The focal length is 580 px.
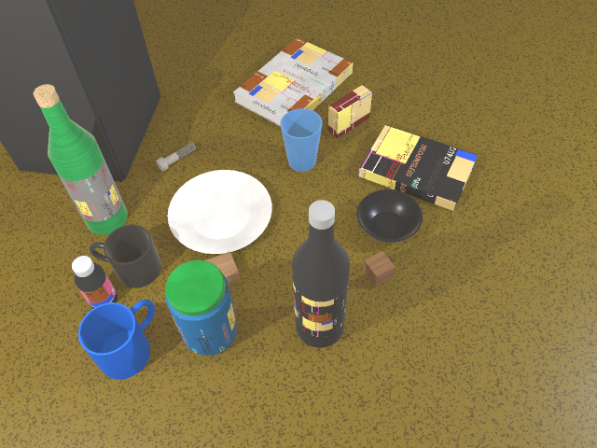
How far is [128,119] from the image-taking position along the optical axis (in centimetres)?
107.3

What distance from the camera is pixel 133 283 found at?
941 millimetres

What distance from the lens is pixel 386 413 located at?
82.8 centimetres

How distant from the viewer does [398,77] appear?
1238mm

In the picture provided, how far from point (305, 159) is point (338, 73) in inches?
10.16

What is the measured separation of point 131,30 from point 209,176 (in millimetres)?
301

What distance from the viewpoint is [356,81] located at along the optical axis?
1234 millimetres

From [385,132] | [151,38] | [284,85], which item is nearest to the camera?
[385,132]

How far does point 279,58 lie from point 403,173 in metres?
0.399

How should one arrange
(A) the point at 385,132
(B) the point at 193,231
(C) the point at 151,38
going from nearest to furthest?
(B) the point at 193,231 → (A) the point at 385,132 → (C) the point at 151,38

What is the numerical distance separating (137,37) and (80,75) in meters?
0.224

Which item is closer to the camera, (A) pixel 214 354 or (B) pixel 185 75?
(A) pixel 214 354

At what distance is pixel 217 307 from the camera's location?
2.579ft

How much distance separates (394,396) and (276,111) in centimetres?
59.2

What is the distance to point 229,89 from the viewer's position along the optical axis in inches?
48.48

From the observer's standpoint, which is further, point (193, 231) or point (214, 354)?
point (193, 231)

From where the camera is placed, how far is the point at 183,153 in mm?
1105

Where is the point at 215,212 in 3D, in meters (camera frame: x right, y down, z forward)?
(-0.149, -0.021, 1.037)

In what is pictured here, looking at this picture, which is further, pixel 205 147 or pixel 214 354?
pixel 205 147

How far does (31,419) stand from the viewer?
0.830 metres

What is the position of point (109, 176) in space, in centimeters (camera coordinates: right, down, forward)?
(-31.4, -7.8, 94.9)

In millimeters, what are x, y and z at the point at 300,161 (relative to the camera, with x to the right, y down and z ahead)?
(4, -114, 1064)

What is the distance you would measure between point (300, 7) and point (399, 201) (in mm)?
629
